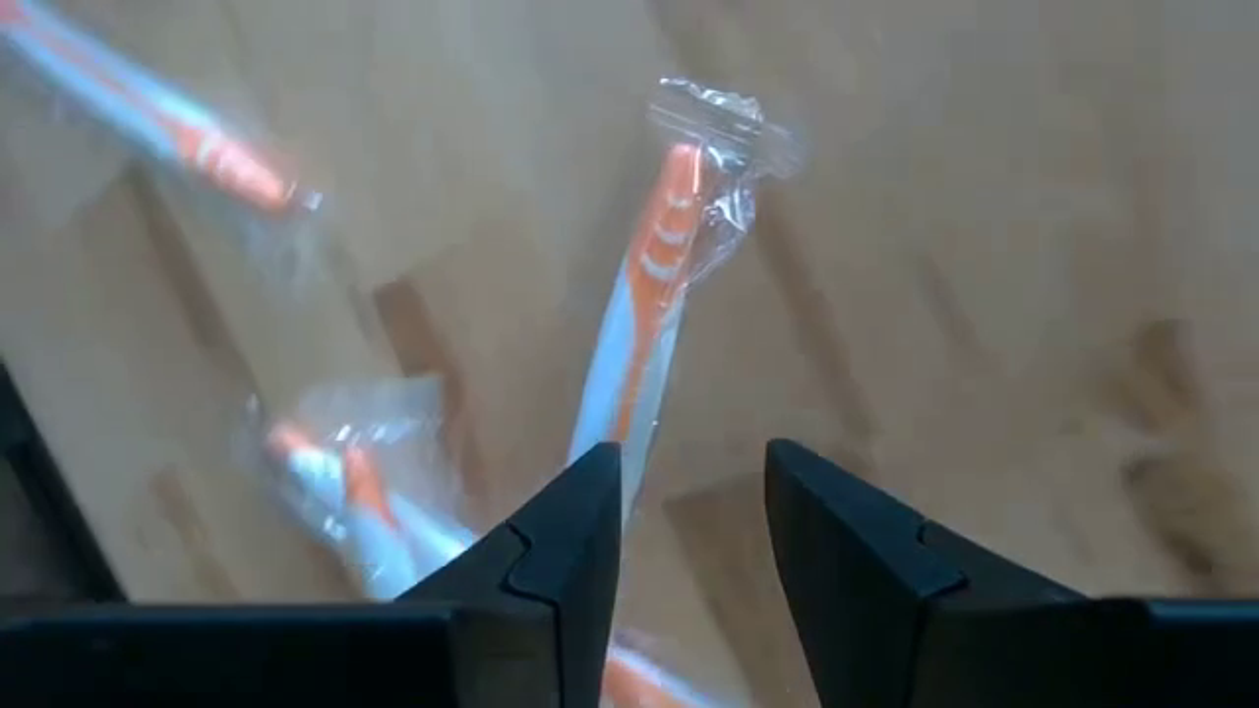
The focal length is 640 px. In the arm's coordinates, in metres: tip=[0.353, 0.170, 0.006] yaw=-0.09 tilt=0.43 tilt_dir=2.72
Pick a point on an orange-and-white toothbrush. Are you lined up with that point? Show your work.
Orange-and-white toothbrush: pixel (138, 105)
Spot straight below the gripper: (718, 443)
Gap right in the picture ~ -0.137 m
Gap up in the picture ~ 0.065 m
Picture right, in the arm's axes = (cos(yaw), sin(yaw)) = (cos(-0.09), sin(-0.09)) = (0.996, -0.090)
Picture up, in the arm's axes = (-sin(yaw), cos(yaw)) = (0.090, 0.996)
Move = gap right * picture right + gap up * picture up = -0.137 * (0.996, -0.090) + 0.065 * (0.090, 0.996) = (-0.131, 0.077) m
New position = tip + move = (0.353, 0.170) + (-0.131, 0.077) = (0.222, 0.247) m
Distance to move = sqrt((-0.131)**2 + 0.077**2) = 0.152 m
Lined up (within 0.02 m)? 0.152 >= 0.02, so no
